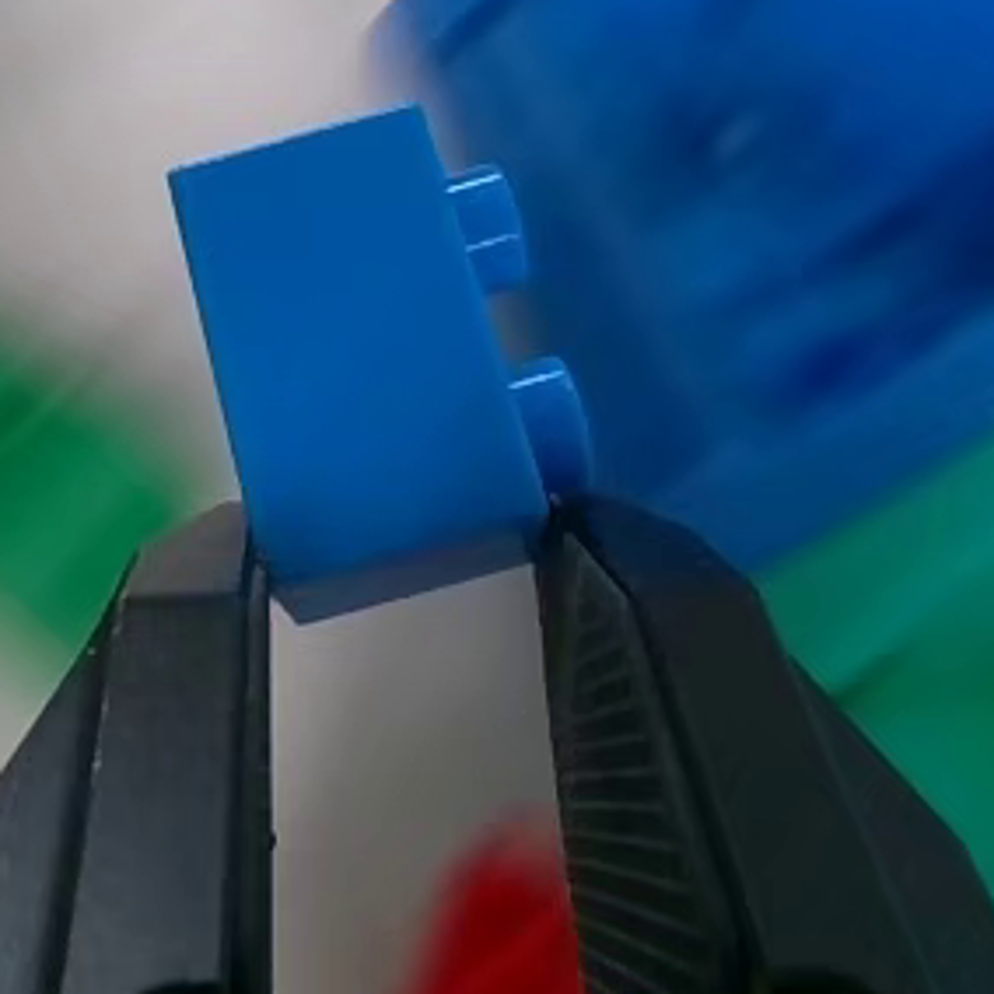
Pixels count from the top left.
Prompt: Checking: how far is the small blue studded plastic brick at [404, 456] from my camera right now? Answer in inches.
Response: 3.8in

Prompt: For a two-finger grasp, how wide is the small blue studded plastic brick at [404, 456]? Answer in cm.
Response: 2.0cm

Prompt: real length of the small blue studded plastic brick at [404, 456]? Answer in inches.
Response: 1.4in

